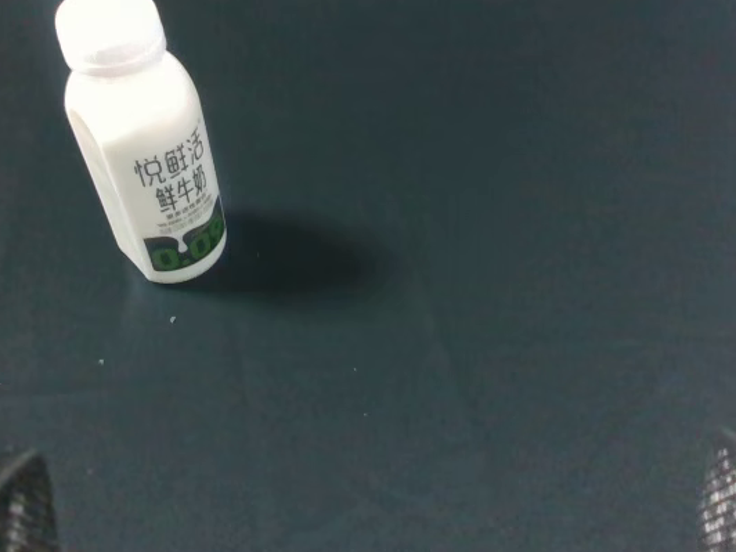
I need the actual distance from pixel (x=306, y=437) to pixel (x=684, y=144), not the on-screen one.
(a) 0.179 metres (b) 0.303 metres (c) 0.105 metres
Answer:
b
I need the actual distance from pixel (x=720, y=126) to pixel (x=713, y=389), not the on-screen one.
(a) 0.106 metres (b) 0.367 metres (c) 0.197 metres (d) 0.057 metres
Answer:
c
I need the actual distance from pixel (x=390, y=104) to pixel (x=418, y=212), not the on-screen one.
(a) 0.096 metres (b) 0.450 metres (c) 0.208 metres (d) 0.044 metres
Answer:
a
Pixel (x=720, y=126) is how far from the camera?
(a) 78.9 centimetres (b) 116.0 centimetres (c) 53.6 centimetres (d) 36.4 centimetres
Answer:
c
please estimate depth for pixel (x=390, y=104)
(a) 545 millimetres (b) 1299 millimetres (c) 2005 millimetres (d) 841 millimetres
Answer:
a
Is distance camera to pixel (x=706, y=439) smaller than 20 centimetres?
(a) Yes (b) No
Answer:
b
